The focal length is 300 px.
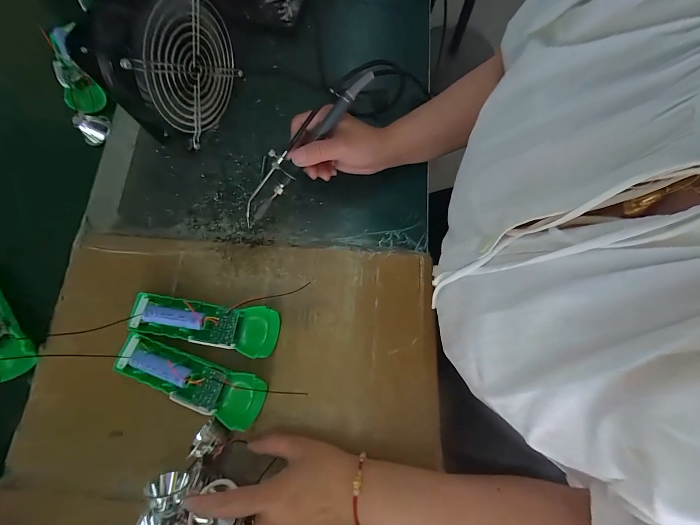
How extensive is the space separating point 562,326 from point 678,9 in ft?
0.55

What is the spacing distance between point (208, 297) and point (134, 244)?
0.358 ft

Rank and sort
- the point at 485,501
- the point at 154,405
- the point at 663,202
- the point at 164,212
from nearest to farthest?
the point at 663,202, the point at 485,501, the point at 154,405, the point at 164,212

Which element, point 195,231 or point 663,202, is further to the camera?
point 195,231

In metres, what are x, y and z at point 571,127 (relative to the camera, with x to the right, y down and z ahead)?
(0.136, -0.083, 0.187)

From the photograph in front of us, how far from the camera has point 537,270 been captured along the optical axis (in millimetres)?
183

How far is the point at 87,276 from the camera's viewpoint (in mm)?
342

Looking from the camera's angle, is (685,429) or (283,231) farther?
(283,231)

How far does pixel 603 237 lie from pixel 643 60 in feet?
0.32

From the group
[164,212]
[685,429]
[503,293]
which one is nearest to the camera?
[685,429]

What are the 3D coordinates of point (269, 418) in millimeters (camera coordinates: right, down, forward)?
(-83, 160, 313)

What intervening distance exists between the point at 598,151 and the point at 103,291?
45.9 cm

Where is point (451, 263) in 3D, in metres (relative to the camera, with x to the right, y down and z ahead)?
(0.084, 0.001, 0.251)

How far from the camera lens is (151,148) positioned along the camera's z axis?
381mm

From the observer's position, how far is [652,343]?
135 mm

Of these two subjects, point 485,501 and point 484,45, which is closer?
point 485,501

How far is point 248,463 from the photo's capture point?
0.984ft

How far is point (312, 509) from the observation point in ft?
0.82

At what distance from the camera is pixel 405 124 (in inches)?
13.36

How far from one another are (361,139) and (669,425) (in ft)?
1.01

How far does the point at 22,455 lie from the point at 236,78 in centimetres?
46.4

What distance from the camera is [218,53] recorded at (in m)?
0.34

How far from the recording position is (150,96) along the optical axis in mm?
286
